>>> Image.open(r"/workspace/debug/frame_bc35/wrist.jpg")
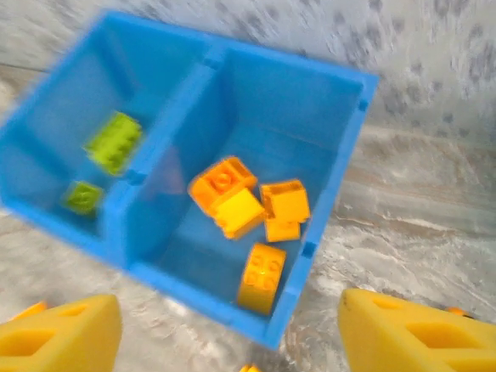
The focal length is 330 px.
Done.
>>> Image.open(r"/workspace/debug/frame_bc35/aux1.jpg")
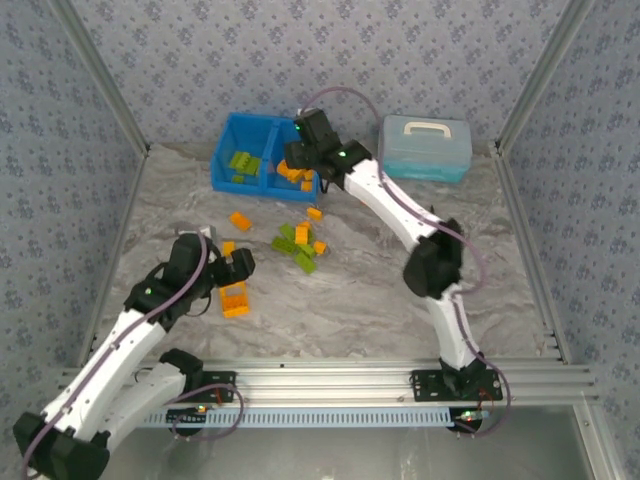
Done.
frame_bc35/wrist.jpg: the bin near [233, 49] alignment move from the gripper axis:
0.8 cm to the right / 5.0 cm up
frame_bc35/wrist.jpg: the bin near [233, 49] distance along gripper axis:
27.8 cm
